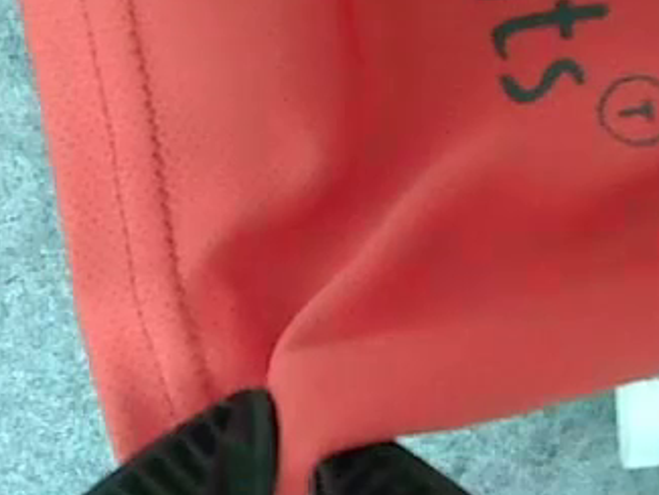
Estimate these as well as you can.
<question>How far off is the surface at (319, 240) from whoever took this picture?</question>
<answer>Its depth is about 0.150m.</answer>
<question>Depth to the surface at (471, 205), please.</question>
<answer>Roughly 0.148m.</answer>
<question>Between the surface at (297, 376) and the surface at (372, 246), what's the distance?</question>
<answer>Roughly 0.026m in a straight line.</answer>
<question>Next, the distance between the surface at (471, 205) and the surface at (528, 112).</question>
<answer>Just about 0.017m.</answer>
